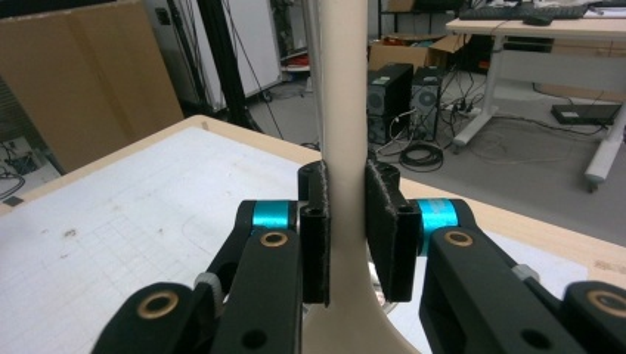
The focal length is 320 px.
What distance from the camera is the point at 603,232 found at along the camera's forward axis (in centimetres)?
114.7

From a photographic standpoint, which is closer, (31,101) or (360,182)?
(360,182)

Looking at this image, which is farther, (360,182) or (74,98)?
(74,98)

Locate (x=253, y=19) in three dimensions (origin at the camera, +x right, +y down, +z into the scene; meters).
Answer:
(-0.435, -1.167, 2.359)

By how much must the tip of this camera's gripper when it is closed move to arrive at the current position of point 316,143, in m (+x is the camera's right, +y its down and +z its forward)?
(0.019, -0.214, 1.844)

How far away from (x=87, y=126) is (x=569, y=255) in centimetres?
215.1

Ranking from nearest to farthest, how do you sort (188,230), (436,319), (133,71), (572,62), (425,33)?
1. (436,319)
2. (188,230)
3. (572,62)
4. (133,71)
5. (425,33)

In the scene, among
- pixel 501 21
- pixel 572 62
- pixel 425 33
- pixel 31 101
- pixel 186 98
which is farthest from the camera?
pixel 425 33

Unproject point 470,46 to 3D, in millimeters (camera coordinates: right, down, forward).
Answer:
(1164, -966, 2342)

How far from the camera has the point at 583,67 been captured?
141.5cm

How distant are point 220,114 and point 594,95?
224.2 cm

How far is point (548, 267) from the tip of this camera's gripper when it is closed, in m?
0.352

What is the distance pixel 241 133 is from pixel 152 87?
152.0cm

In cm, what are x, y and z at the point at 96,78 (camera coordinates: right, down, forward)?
(-118.4, -54.3, 174.7)

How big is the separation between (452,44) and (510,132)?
889 millimetres

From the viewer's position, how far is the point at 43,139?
167.6 cm

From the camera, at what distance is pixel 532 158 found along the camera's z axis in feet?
5.113

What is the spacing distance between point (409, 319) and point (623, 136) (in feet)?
6.284

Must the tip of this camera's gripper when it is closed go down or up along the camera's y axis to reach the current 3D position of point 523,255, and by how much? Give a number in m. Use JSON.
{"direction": "down", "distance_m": 0.080}

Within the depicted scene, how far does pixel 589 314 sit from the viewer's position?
5.1 cm

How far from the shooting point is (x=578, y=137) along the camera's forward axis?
5.409 feet

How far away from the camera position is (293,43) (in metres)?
3.135

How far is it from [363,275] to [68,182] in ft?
2.478

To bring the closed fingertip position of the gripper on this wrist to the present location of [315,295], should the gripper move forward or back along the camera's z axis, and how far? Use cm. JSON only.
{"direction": "back", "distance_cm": 3.0}

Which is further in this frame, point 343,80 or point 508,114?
point 508,114

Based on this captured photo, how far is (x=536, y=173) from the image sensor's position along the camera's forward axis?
145.8cm

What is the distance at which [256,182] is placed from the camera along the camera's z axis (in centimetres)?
55.1
